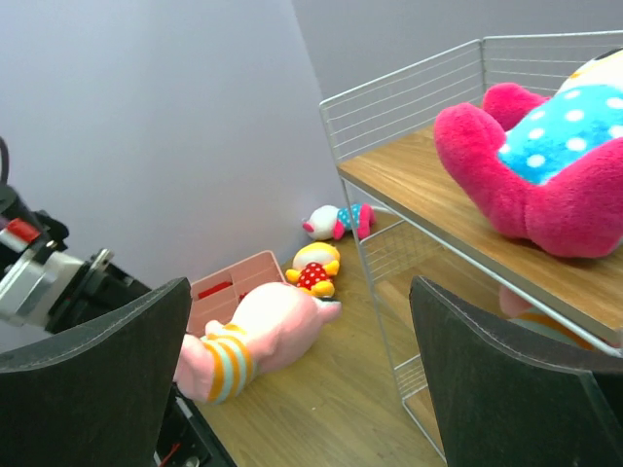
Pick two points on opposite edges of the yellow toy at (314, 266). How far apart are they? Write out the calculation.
Actual size ≈ 10.9 cm
Edge pixels: (294, 256), (333, 276)
Apparent size = √((333 - 294)² + (276 - 256)²) = 44 px
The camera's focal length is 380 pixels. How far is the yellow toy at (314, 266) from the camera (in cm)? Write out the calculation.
Depth = focal length · actual size / apparent size = 380 · 10.9 / 44 = 94.1 cm
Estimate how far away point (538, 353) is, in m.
0.073
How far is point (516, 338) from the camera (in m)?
0.085
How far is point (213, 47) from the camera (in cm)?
87.0
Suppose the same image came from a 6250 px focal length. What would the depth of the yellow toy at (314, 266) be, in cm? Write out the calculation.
Depth = focal length · actual size / apparent size = 6250 · 10.9 / 44 = 1548.3 cm
